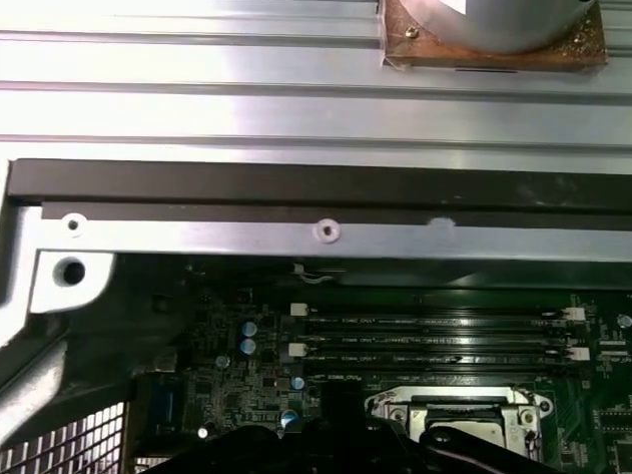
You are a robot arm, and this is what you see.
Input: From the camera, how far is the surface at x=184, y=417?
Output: 21.0 cm
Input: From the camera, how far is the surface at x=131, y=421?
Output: 17.9 cm
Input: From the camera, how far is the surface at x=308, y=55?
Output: 28.3 cm
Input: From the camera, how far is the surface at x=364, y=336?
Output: 22.1 cm
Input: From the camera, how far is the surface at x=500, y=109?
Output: 27.9 cm
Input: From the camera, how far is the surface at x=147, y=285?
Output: 12.8 cm
